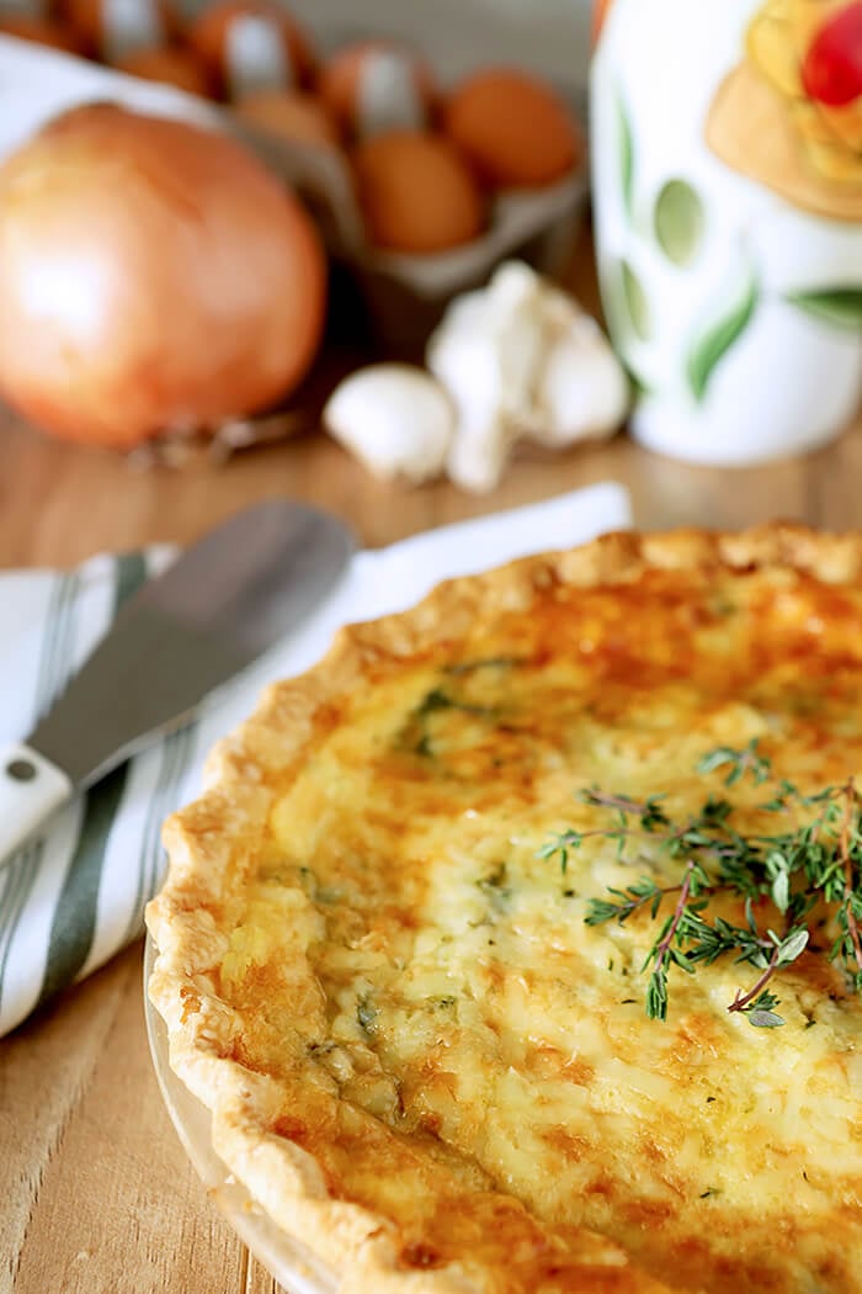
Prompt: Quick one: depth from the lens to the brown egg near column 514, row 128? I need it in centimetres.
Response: I'd say 71.8cm.

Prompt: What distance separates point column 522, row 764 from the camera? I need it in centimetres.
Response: It's about 52.0cm away.

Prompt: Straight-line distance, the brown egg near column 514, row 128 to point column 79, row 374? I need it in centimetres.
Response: Just about 18.0cm.

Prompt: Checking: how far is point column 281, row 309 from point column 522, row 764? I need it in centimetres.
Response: My estimate is 19.6cm.

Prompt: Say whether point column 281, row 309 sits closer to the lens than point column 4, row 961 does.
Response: No

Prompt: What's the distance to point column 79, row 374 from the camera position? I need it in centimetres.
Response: Approximately 63.2cm.

